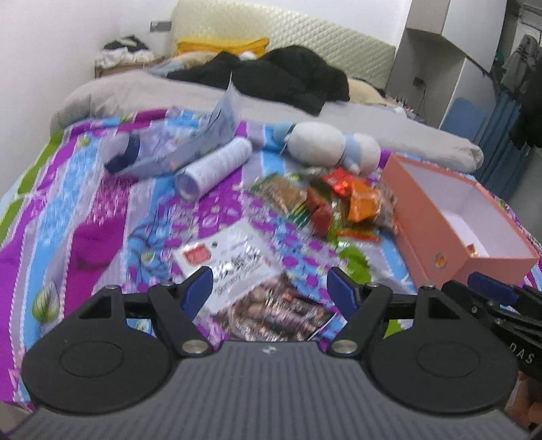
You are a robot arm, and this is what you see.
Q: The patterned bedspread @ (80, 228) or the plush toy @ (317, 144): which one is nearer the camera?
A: The patterned bedspread sits closer.
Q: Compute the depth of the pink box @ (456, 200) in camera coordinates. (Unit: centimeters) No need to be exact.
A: It's 58 cm away.
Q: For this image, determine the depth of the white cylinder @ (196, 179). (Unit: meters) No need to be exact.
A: About 0.40 m.
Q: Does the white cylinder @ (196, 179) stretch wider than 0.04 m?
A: Yes.
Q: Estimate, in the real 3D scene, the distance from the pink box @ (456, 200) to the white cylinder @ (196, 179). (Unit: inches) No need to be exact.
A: roughly 26 in
